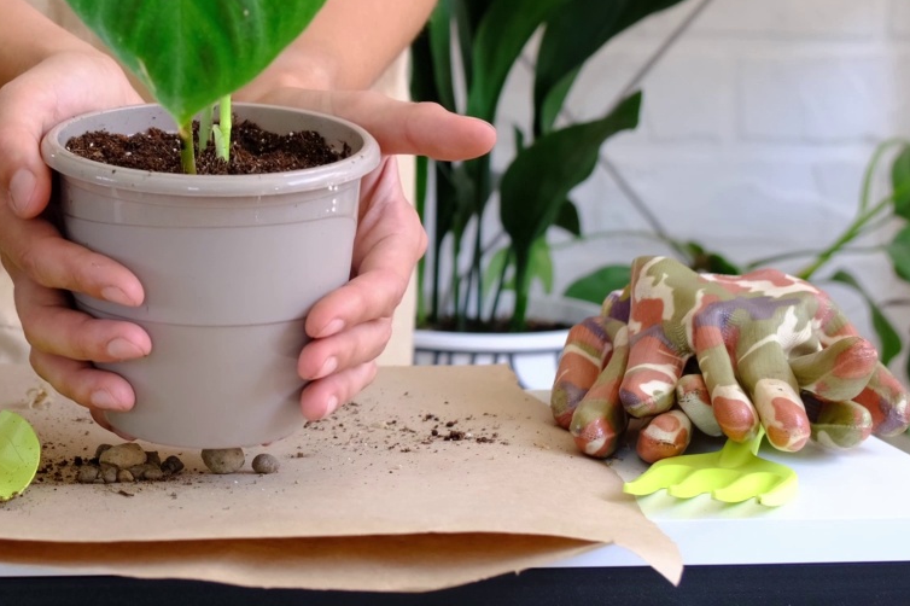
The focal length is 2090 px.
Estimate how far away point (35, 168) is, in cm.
84.5
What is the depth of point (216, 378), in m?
0.842
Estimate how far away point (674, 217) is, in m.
2.045
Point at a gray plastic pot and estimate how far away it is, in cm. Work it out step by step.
Position in the image: (215, 272)
Edges: (225, 446), (237, 105)
Apparent size = √((237 - 225)² + (446 - 105)²) = 341 px
True size ≈ 13.6 cm
Distance from the camera = focal length × true size / apparent size = 2090 × 13.6 / 341 = 83.4 cm
